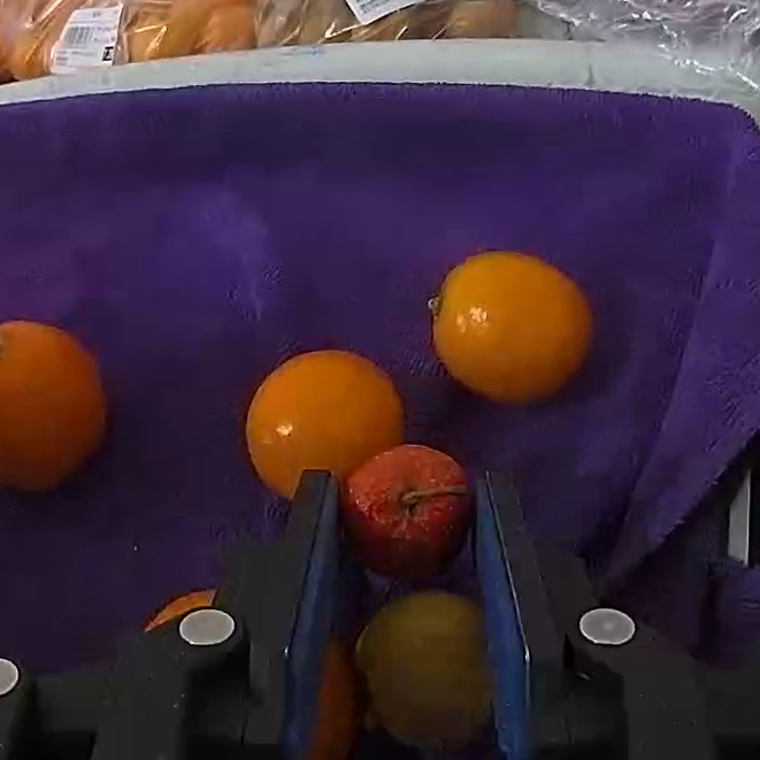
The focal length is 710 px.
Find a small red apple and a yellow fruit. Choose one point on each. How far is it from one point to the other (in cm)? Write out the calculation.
Small red apple: pixel (407, 522), depth: about 11.2 cm
Yellow fruit: pixel (425, 667), depth: about 9.9 cm
Gap in the image plane: about 2.0 cm
Depth gap = 11.2 - 9.9 = 1.3 cm
Distance = sqrt(gap in the image plane^2 + depth gap^2) = sqrt(2.0^2 + 1.3^2) = 2.4 cm
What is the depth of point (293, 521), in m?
0.104
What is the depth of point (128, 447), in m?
0.167
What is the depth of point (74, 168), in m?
0.241
